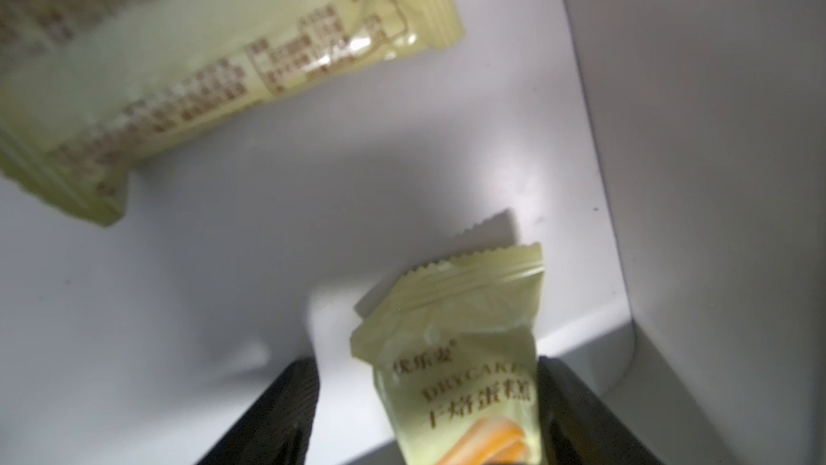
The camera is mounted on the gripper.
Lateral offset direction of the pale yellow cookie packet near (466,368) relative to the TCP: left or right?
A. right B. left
A

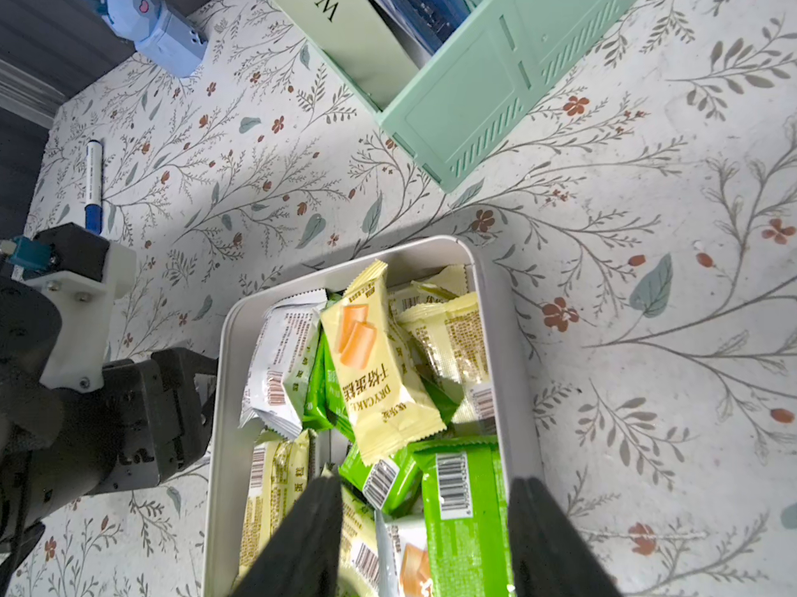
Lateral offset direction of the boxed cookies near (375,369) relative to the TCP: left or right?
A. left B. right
A

